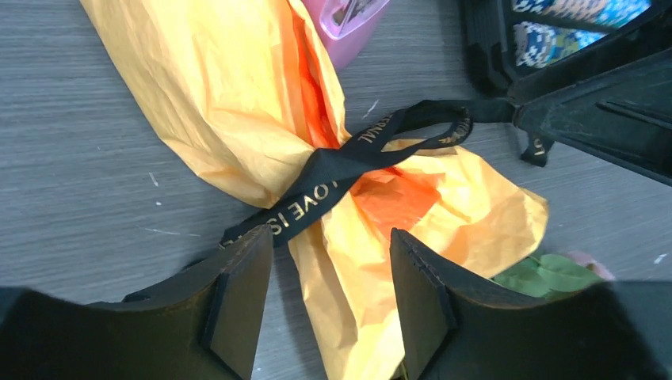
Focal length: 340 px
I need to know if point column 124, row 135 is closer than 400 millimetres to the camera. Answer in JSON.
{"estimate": true}
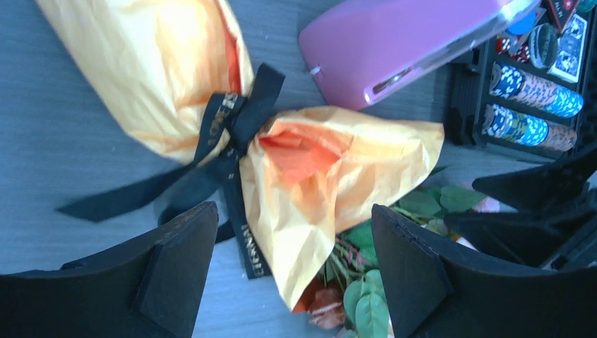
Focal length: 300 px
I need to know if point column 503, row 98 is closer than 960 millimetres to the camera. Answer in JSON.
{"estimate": true}
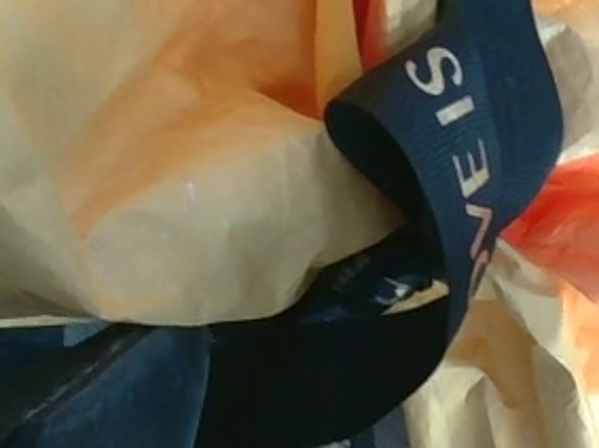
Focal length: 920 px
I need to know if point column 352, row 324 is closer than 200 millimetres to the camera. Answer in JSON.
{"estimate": true}
